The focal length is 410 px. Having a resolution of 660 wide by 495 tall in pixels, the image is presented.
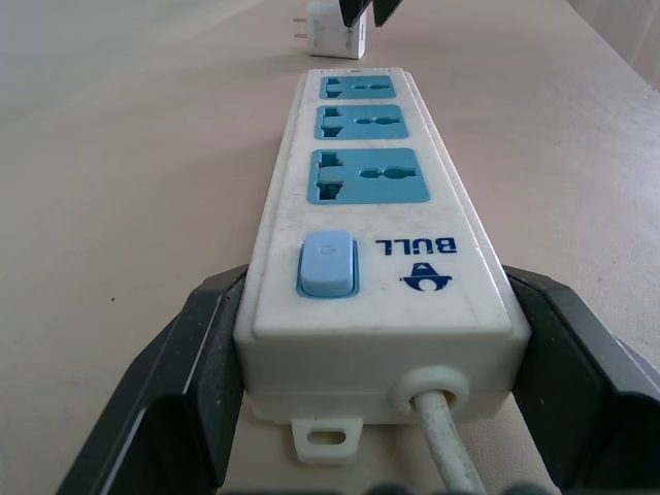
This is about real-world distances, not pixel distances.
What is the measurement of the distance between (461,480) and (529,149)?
177 millimetres

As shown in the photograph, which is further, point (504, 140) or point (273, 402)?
point (504, 140)

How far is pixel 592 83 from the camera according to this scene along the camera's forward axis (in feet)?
0.900

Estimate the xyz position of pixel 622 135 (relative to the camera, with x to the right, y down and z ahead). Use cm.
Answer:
(15.8, -6.2, 21.7)

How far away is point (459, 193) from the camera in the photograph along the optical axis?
10.8 centimetres

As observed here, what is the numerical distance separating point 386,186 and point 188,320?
0.064 metres

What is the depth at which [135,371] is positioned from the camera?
63mm

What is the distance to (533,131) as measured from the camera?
215mm

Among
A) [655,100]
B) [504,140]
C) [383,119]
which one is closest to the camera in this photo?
[383,119]

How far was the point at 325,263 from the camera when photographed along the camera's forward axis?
8.2 centimetres

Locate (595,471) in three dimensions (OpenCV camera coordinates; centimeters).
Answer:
(4.2, 3.5, 6.4)

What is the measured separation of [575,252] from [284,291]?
0.114 meters

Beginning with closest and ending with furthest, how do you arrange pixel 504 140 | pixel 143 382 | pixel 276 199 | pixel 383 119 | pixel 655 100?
1. pixel 143 382
2. pixel 276 199
3. pixel 383 119
4. pixel 504 140
5. pixel 655 100

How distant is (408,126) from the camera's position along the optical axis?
0.471ft

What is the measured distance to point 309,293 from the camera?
0.259 ft

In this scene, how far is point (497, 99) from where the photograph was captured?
9.70 inches

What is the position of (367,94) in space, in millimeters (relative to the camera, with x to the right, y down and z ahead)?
(16, -65, 170)

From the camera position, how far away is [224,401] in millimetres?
70

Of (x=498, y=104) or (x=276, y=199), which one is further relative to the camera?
(x=498, y=104)

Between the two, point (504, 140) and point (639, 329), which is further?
point (504, 140)

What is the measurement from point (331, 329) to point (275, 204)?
4.7 cm

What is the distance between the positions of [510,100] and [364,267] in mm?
213

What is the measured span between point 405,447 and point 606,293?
8.4 centimetres
